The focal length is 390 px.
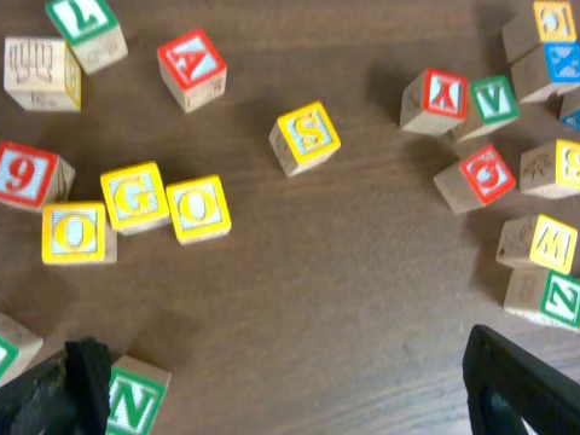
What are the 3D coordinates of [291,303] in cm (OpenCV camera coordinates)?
(0.1, 5.4, 24.6)

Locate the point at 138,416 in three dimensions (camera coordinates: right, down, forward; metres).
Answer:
(-0.076, 0.099, 0.191)

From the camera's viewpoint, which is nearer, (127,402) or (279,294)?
(127,402)

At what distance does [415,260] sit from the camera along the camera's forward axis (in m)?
0.27

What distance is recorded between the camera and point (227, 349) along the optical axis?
0.767 ft

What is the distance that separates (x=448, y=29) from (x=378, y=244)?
17.8 centimetres

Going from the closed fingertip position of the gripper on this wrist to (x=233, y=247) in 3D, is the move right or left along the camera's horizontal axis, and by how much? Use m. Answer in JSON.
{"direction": "left", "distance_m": 0.030}

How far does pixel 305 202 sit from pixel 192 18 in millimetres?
146

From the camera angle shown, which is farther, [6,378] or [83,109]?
[83,109]

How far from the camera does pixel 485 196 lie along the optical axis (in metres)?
0.25

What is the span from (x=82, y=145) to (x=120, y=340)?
119 mm

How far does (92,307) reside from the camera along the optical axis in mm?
221

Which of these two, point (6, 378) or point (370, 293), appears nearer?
point (6, 378)

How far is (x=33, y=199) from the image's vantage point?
7.71 inches

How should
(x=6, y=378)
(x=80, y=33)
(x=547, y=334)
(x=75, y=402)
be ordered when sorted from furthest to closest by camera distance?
1. (x=547, y=334)
2. (x=80, y=33)
3. (x=6, y=378)
4. (x=75, y=402)

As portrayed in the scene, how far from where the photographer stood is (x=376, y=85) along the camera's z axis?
283 mm

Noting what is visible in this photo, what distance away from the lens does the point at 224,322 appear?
23.6 centimetres

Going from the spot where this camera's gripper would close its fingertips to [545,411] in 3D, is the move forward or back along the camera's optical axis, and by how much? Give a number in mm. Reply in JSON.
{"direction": "back", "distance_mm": 28}

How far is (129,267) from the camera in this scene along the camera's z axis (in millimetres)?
229

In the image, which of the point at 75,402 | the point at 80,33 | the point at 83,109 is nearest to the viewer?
the point at 75,402

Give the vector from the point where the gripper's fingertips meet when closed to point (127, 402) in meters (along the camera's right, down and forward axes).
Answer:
(-0.076, 0.058, 0.096)

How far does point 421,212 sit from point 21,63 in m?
0.26

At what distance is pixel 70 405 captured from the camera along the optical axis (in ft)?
0.25

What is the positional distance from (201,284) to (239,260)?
0.03 m

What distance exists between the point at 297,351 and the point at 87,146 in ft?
0.59

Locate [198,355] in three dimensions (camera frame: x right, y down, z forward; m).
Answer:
(-0.054, 0.082, 0.230)

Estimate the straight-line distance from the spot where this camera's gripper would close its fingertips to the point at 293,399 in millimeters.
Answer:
161
